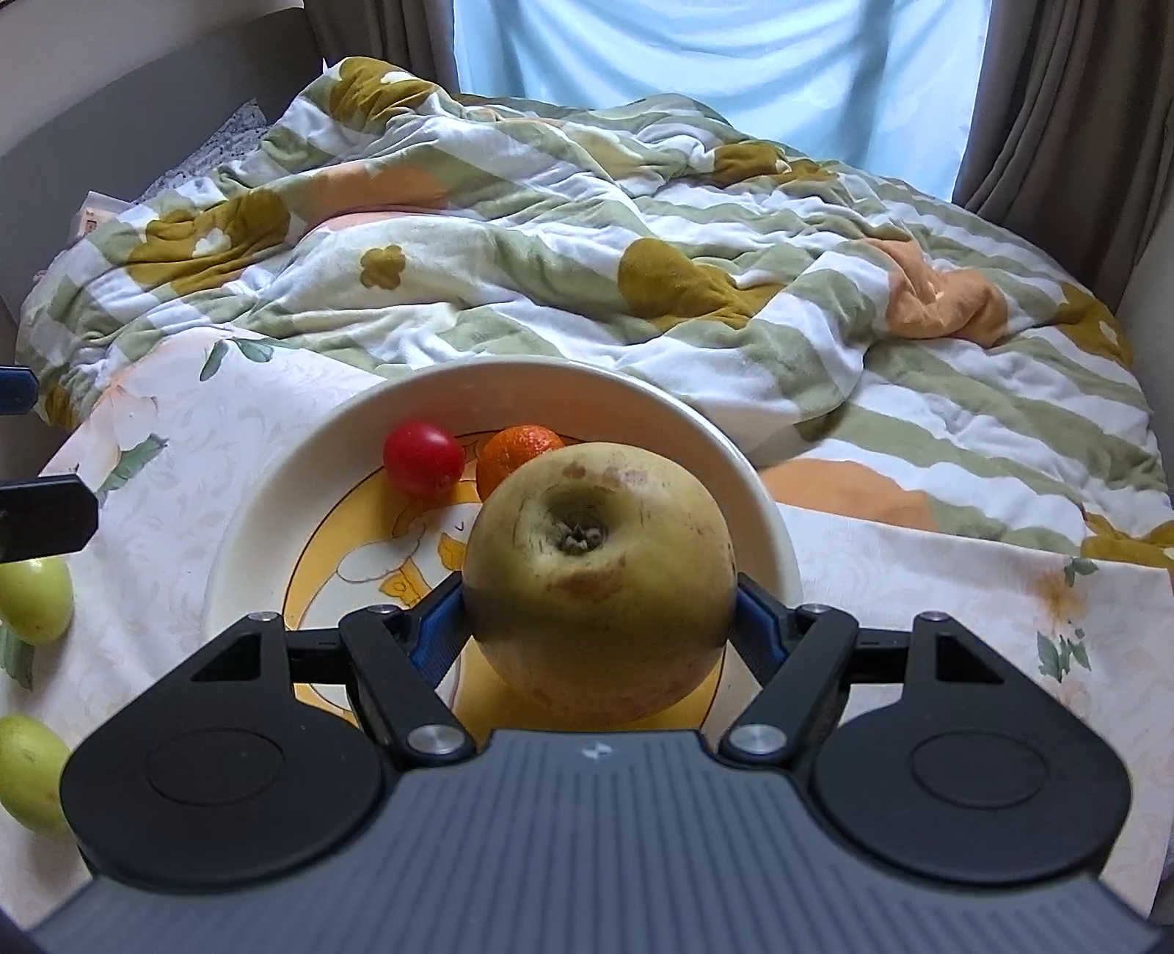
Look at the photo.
| the yellow-green apple breadth | 6 centimeters |
| the bowl/the yellow-green apple farther from lens | The bowl |
| the tomato z-depth | 20 centimeters |
